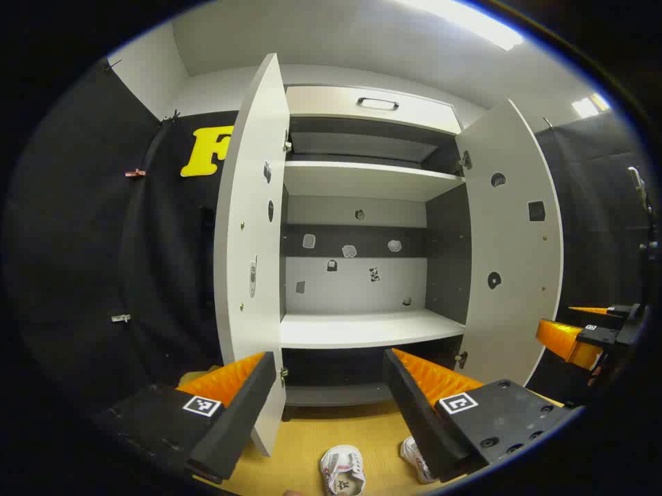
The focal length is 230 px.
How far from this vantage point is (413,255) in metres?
0.739

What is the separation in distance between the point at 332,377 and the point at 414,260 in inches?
20.17

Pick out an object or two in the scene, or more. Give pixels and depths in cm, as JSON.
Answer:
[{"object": "closed drawer", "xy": [376, 103], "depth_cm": 46.8}, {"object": "white shoe cabinet", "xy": [362, 331], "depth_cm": 50.8}]

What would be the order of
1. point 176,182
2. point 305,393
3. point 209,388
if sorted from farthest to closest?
point 176,182 > point 305,393 > point 209,388

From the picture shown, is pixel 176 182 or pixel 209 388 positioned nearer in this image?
pixel 209 388

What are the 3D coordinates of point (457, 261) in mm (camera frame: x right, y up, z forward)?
(351, -42, 540)

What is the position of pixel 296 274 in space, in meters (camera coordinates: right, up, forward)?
(-0.112, -0.100, 0.715)

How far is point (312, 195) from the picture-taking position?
734 millimetres

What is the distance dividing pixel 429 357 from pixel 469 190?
1.924 feet

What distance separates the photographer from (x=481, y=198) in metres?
0.419

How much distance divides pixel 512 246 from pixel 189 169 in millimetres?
1143

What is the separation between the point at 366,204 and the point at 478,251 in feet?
1.370

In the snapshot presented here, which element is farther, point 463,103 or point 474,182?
point 463,103

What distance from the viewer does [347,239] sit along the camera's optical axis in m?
0.731

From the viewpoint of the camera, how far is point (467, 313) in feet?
1.474

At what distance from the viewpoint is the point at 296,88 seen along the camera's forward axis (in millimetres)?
459

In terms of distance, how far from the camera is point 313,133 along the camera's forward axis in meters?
0.565

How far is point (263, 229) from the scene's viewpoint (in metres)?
0.314
